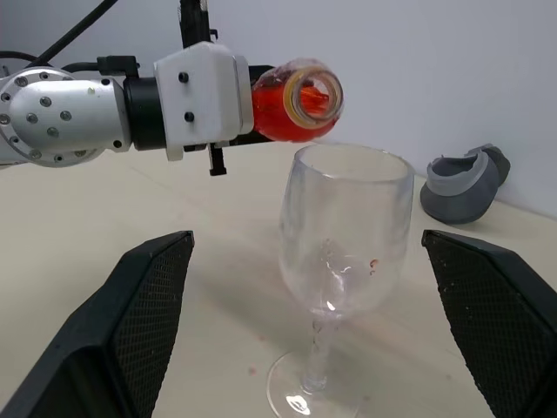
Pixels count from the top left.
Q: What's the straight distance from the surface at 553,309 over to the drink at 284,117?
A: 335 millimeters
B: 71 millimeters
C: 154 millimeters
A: C
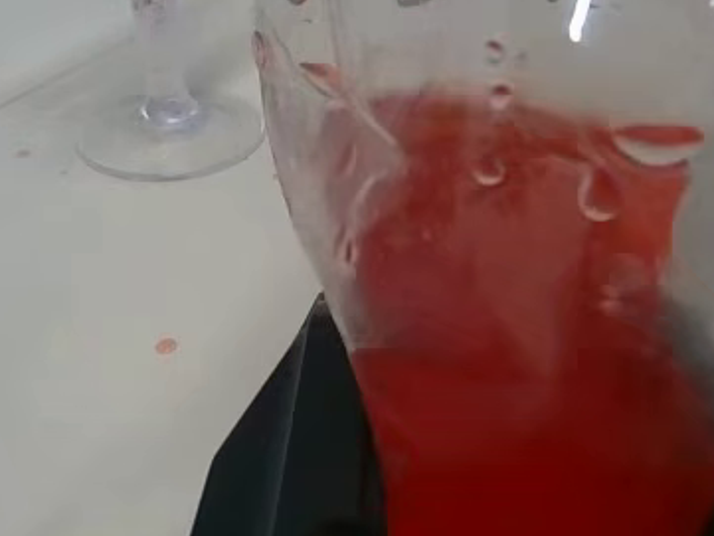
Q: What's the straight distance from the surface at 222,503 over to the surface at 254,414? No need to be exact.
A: 9 millimeters.
